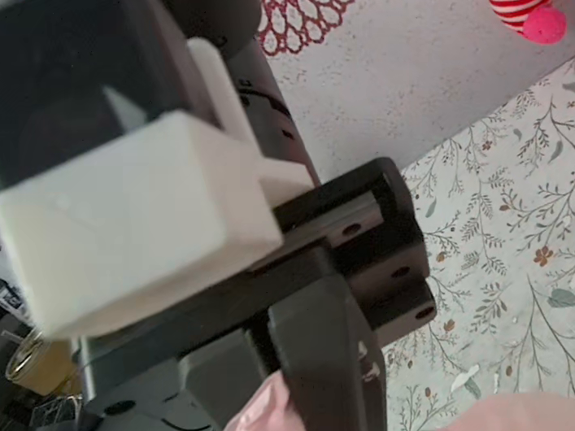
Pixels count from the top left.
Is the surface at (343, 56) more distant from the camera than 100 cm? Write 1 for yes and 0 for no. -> 0
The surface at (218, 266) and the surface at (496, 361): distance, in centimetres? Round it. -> 40 cm
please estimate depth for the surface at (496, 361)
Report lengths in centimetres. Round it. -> 43 cm
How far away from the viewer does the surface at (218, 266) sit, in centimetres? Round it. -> 9 cm
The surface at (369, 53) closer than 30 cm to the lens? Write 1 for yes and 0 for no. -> 0
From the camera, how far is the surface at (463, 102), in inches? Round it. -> 28 in
